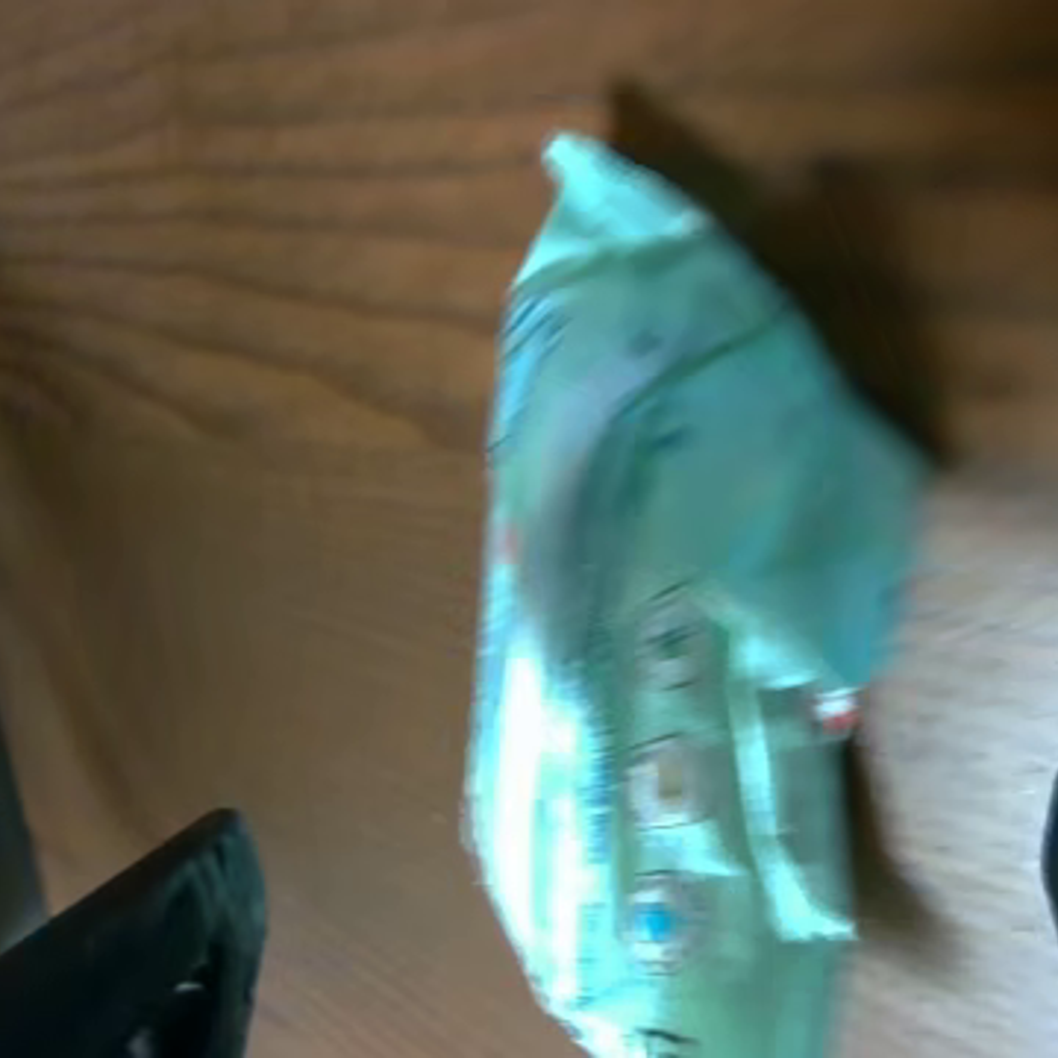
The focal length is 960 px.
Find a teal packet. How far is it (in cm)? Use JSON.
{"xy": [703, 483], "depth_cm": 10.4}
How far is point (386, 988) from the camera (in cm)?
23.1
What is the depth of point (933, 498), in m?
0.115
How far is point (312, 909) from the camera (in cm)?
24.7
